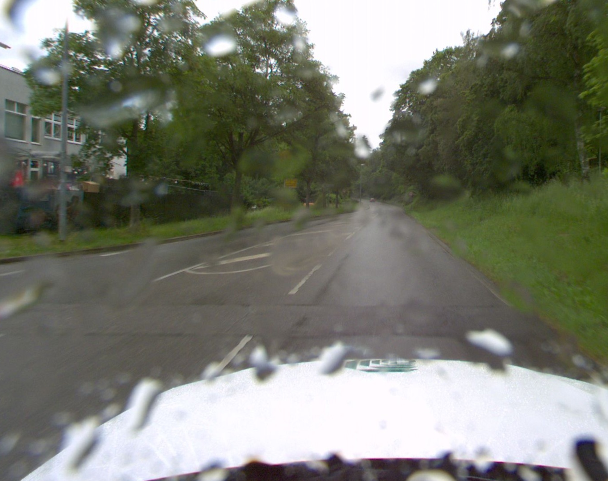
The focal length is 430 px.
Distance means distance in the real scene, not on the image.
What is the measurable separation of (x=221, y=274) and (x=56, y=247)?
618 cm

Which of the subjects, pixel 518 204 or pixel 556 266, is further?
pixel 518 204

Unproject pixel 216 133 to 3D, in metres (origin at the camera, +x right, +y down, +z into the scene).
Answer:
(-4.47, -5.66, 23.65)

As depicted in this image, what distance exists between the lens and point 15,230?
58.3 feet

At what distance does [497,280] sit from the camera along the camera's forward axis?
7.48 meters

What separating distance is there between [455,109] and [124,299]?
33.3 m

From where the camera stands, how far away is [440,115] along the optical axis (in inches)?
1524

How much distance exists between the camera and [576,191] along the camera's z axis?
43.9 ft

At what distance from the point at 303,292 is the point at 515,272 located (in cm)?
399

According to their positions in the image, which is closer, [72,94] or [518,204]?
[72,94]

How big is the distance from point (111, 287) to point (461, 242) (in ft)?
32.3

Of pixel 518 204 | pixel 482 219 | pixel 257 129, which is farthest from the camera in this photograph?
pixel 257 129

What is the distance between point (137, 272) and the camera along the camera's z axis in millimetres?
9693

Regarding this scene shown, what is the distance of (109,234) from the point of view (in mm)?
16585

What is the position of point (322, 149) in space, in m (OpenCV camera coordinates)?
(2.27, -9.54, 45.31)

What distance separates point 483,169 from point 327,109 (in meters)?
10.3

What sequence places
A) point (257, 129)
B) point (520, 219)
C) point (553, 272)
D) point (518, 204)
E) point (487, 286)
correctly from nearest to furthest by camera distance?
point (487, 286), point (553, 272), point (520, 219), point (518, 204), point (257, 129)

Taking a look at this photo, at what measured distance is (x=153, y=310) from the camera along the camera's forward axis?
6.44m

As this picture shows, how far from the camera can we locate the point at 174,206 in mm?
29106

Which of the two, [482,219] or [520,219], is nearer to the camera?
[520,219]

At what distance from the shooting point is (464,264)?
9.47 meters

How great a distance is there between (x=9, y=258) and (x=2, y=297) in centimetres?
459

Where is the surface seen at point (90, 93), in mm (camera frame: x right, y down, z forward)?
(-6289, -4441, 13948)
